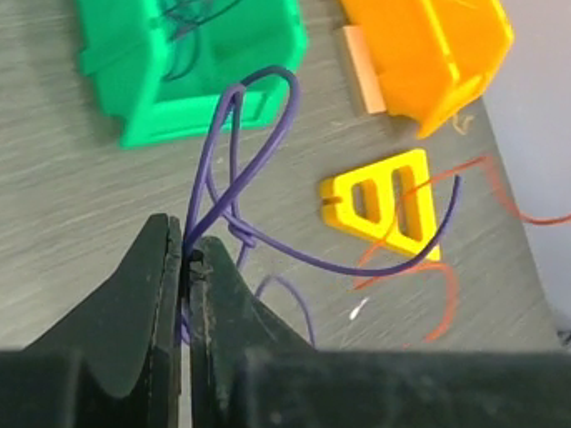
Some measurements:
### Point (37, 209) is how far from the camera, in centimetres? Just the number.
38.8

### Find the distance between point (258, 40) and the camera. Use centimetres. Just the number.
46.4

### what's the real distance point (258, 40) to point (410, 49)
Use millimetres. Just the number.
173

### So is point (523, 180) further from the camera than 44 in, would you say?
No.

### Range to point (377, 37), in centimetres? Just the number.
60.5

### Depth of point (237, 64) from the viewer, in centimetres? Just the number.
48.0

